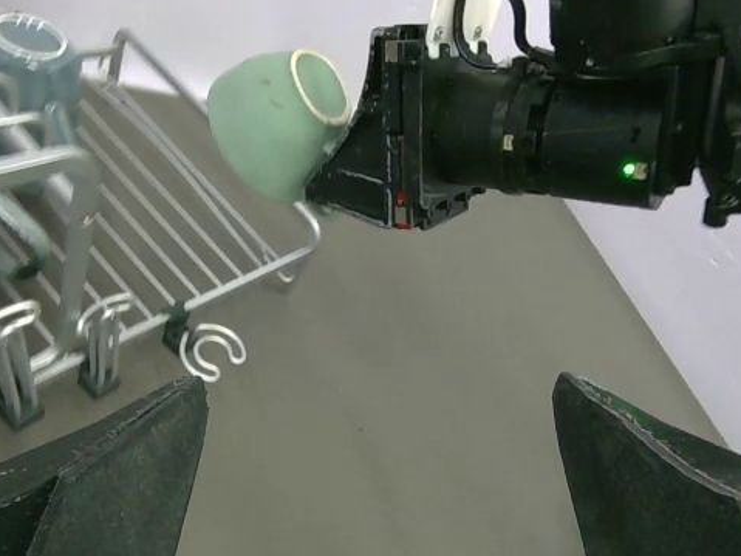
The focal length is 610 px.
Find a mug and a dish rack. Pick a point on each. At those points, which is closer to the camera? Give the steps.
Mug: pixel (279, 107), depth ≈ 34.5 cm
Dish rack: pixel (152, 243), depth ≈ 55.7 cm
Compare the depths: 34.5 < 55.7
Closer: mug
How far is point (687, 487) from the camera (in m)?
0.084
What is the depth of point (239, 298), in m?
0.572
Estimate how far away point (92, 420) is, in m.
0.436
